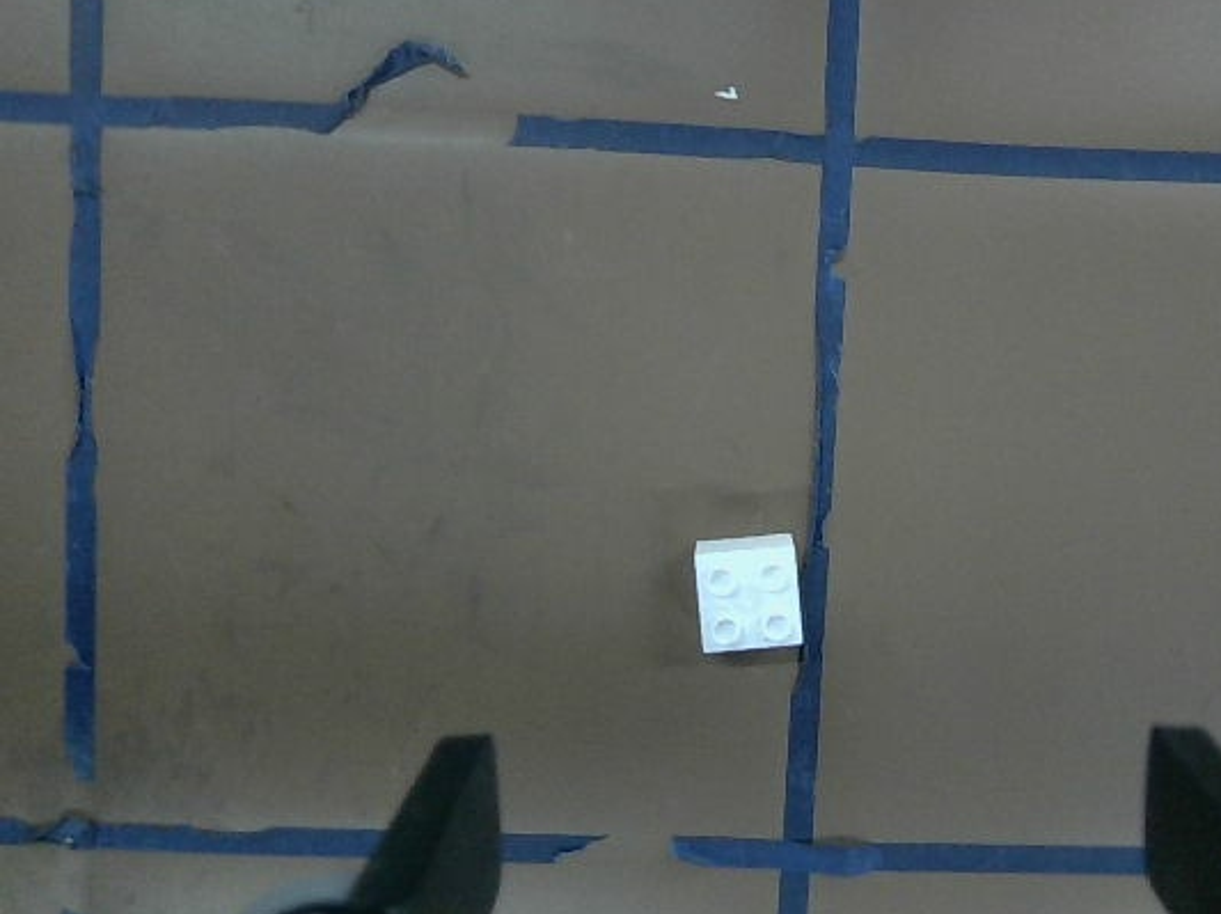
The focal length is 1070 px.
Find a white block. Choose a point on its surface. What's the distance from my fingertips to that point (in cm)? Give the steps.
Where the fingertips would meet: pixel (816, 756), depth ~ 16.0 cm
White block: pixel (745, 573), depth ~ 33.8 cm
Forward = object depth - fingertip depth = 33.8 - 16.0 = 17.8 cm
Right of the fingertips ~ -0.9 cm
Down from the fingertips ~ 0.6 cm
Total distance = sqrt(forward**2 + right**2 + down**2) = sqrt(17.8**2 + (-0.9)**2 + 0.6**2) = 17.8 cm
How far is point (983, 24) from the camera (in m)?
0.344
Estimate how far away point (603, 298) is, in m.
0.346
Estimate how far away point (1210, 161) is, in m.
0.350
